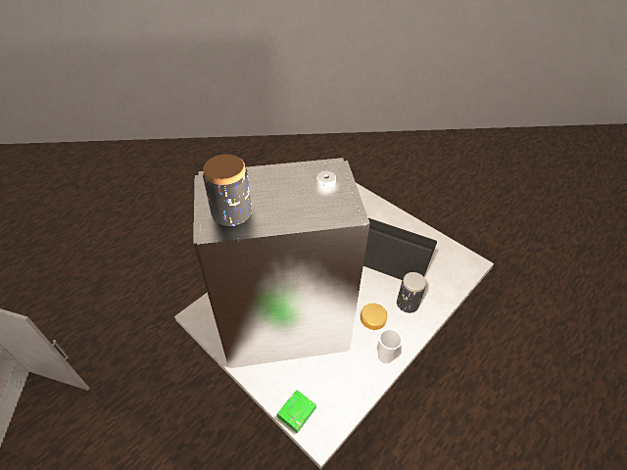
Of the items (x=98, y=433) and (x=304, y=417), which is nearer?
(x=304, y=417)

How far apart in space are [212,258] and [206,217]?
0.291 ft

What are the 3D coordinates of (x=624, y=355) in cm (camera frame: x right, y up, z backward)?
(167.5, -65.3, -236.8)

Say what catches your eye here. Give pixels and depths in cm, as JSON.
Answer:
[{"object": "jar", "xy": [227, 189], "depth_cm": 84.2}, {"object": "gear", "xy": [326, 178], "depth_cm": 101.3}, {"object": "can", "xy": [373, 316], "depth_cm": 139.0}]

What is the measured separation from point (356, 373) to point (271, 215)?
61.3 centimetres

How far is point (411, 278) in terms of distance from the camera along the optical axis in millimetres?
1372

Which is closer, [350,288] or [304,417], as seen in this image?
[350,288]

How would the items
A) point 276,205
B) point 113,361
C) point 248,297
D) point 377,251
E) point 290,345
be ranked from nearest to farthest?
point 276,205, point 248,297, point 290,345, point 377,251, point 113,361

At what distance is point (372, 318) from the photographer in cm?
138.5

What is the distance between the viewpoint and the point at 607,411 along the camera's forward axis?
2162 millimetres

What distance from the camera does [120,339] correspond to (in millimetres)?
2383

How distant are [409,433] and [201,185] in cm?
166.2

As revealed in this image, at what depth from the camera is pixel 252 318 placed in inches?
44.20

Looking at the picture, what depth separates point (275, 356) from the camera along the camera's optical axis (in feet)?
4.246

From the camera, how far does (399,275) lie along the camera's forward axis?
151.7cm

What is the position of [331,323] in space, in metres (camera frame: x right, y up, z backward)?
(0.050, -0.246, -1.207)

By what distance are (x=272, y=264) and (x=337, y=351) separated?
0.486 metres

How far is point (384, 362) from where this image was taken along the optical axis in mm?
1315
